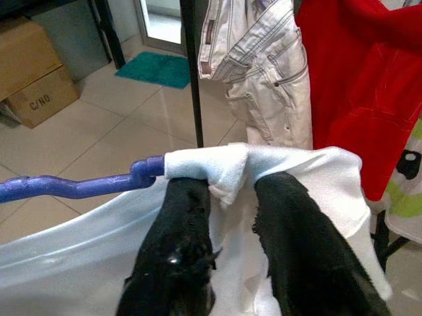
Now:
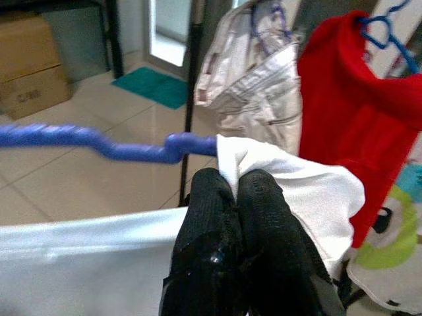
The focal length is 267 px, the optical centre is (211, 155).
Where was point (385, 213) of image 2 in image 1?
[413, 157]
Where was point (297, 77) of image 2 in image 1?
[296, 28]
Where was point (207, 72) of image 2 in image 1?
[206, 42]
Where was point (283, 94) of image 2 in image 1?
[284, 50]
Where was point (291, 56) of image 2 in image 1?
[288, 6]
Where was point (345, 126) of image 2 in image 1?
[357, 71]
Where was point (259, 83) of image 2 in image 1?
[258, 43]
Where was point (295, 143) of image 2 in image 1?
[305, 101]
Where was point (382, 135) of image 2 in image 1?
[400, 73]
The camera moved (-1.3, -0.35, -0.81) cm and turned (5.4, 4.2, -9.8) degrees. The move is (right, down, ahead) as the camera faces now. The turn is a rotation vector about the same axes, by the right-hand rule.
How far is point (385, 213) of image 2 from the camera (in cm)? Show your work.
Same point in image 1: (413, 157)
Lens distortion: small
Corrected for the turn = (413, 157) rotated by (-5.4, -4.2, 9.8) degrees = (381, 213)
Disparity in x = 381 − 385 = -4 px, too small to triangulate
Depth by eye ≈ 63.0 cm
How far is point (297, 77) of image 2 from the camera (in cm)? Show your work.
Same point in image 1: (296, 28)
Lens distortion: small
Corrected for the turn = (296, 28) rotated by (-5.4, -4.2, 9.8) degrees = (289, 73)
Disparity in x = 289 − 297 = -8 px, too small to triangulate
Depth by eye ≈ 43.8 cm
